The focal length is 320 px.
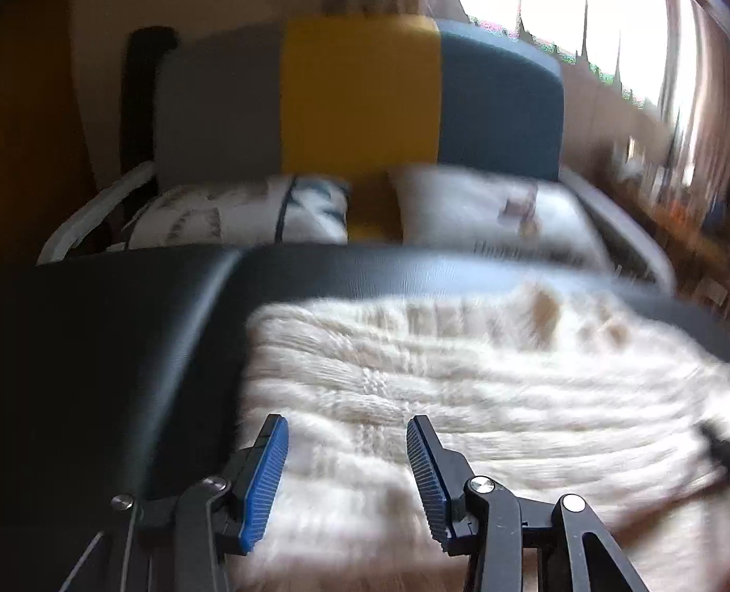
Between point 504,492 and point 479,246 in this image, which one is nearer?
point 504,492

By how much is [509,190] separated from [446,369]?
619 mm

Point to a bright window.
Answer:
[555, 8]

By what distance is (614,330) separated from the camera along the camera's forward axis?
0.781 feet

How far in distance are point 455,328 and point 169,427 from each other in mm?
199

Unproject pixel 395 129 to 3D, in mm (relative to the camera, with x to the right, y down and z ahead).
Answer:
(77, -403, 702)

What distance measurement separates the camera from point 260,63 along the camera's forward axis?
60.9 centimetres

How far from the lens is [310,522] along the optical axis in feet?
0.334

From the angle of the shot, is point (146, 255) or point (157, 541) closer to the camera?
point (157, 541)

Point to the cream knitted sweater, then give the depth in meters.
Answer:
[477,388], 0.174 meters

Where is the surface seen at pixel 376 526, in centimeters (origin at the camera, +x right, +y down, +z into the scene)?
(0.6, 9.1, 10.4)

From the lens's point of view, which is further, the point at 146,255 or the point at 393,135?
the point at 393,135

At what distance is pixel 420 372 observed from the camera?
17.7 centimetres

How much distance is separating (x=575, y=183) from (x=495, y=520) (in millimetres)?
972

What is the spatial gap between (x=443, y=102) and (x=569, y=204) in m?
0.396

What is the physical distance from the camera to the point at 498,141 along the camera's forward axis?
0.713m

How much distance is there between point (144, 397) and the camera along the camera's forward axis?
172mm

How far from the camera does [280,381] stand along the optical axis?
0.502ft

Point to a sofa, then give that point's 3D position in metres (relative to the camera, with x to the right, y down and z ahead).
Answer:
(357,92), at (-0.010, -0.488, 0.655)

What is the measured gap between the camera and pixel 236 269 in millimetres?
283
